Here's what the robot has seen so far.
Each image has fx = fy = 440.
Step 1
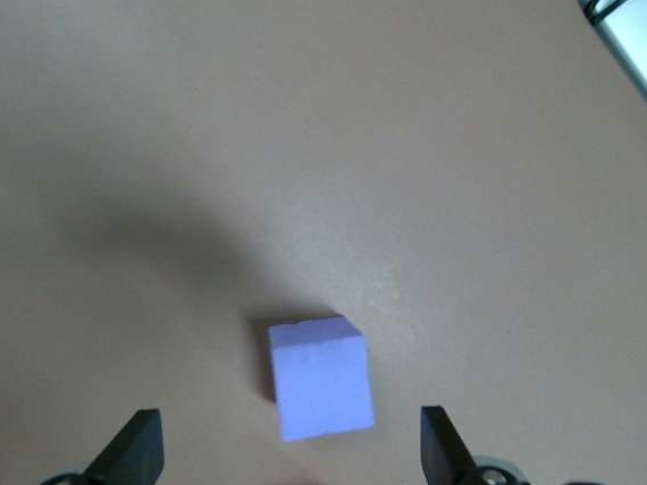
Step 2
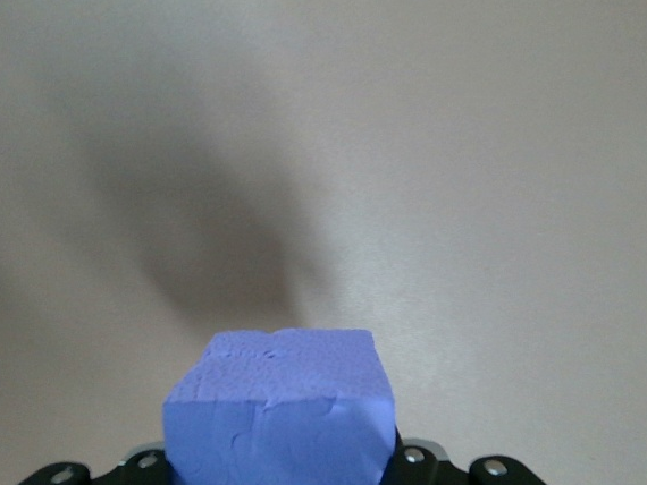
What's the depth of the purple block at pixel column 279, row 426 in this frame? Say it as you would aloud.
Four inches.
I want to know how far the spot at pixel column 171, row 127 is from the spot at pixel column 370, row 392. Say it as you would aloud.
Eight inches.
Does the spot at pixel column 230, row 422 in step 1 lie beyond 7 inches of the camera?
Yes.
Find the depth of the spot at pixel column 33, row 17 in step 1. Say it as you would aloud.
Eleven inches.
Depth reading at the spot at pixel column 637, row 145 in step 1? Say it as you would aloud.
Fourteen inches.
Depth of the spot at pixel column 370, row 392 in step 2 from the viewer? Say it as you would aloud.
Four inches.
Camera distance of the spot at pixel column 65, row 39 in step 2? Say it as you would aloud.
Ten inches.
